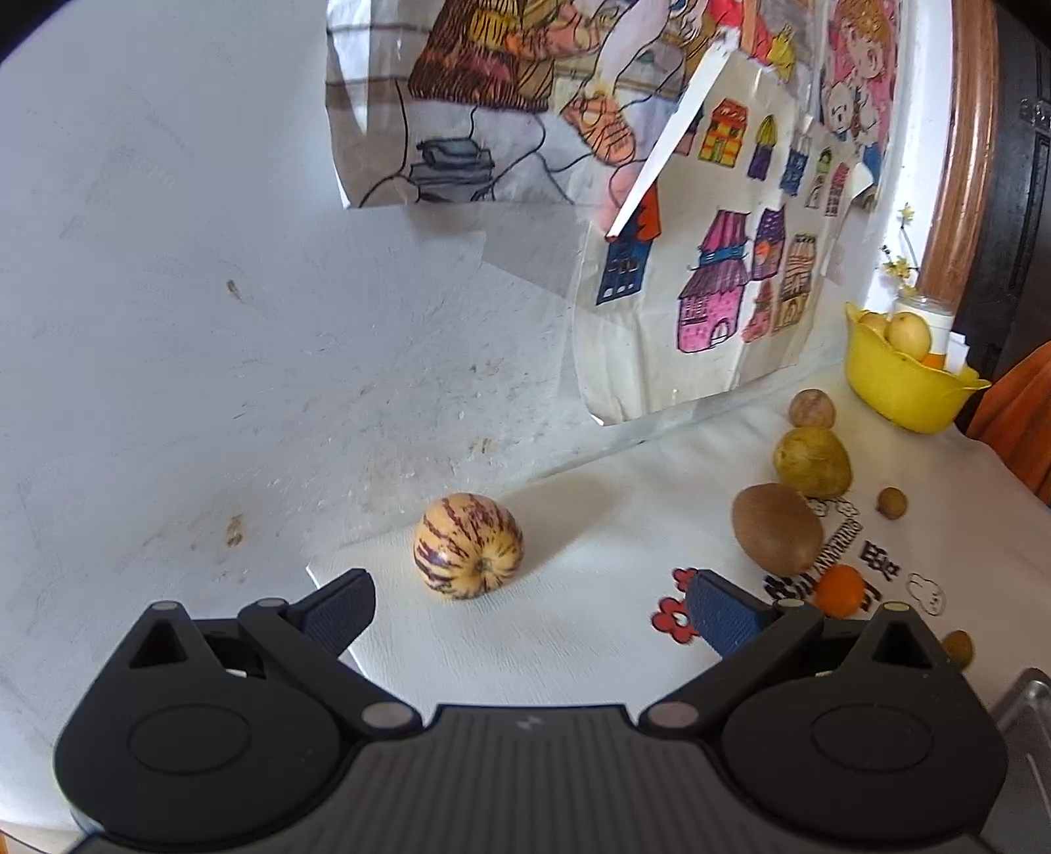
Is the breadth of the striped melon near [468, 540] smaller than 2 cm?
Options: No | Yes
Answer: No
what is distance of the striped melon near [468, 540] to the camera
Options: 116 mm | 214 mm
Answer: 214 mm
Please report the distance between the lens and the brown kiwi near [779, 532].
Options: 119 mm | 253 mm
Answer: 253 mm
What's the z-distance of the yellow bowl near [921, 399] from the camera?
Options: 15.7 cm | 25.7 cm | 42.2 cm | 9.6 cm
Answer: 42.2 cm
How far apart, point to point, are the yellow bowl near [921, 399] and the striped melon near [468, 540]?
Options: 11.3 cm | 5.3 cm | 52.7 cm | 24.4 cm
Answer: 52.7 cm
